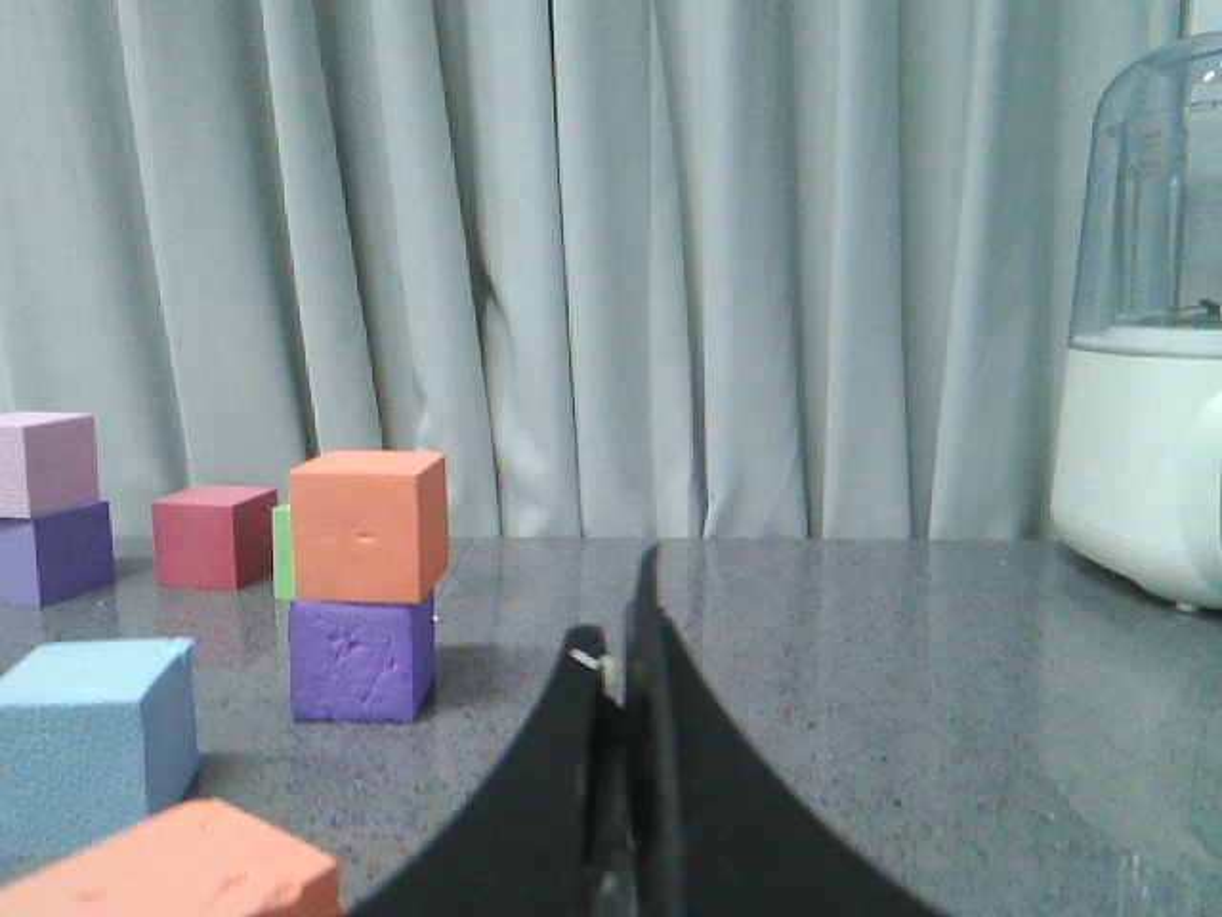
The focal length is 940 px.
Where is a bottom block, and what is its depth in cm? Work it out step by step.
Pixel: (363, 660)
Endpoints: (291, 662), (434, 657)
Size in the image = √((434 − 291)² + (662 − 657)²) = 143 px
Real size ≈ 6.9 cm
Depth = focal length × real size ÷ size in the image = 940 × 6.9 ÷ 143 = 45.4 cm
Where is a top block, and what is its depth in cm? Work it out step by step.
Pixel: (48, 449)
Endpoints: (49, 413), (49, 512)
Size in the image = 512 − 413 = 99 px
Real size ≈ 6.5 cm
Depth = focal length × real size ÷ size in the image = 940 × 6.5 ÷ 99 = 61.7 cm
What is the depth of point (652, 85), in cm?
74.7
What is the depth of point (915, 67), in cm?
74.6
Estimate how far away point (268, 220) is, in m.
0.77
